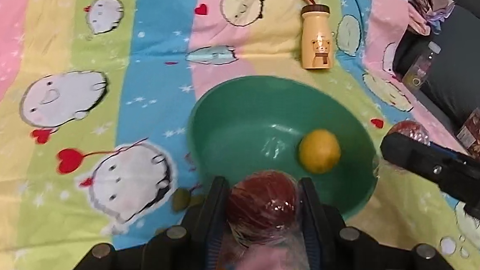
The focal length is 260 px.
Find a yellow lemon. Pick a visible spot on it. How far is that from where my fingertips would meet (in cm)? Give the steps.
Where the fingertips would meet: at (266, 187), depth ≈ 13.1 cm
Yellow lemon: at (319, 151), depth ≈ 30.4 cm
Forward = object depth − fingertip depth = 30.4 − 13.1 = 17.3 cm
Right of the fingertips ≈ 6.3 cm
Down from the fingertips ≈ 0.3 cm
Straight-line distance = √(forward² + right² + down²) = √(17.3² + 6.3² + 0.3²) = 18.4 cm
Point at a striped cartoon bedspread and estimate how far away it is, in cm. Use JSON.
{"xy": [57, 106], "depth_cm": 29.5}
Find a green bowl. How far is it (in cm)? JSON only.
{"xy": [232, 119], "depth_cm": 33.0}
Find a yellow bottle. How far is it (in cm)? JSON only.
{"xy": [317, 39], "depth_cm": 50.5}
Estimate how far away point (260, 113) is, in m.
0.349
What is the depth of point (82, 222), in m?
0.199
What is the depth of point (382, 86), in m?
0.616
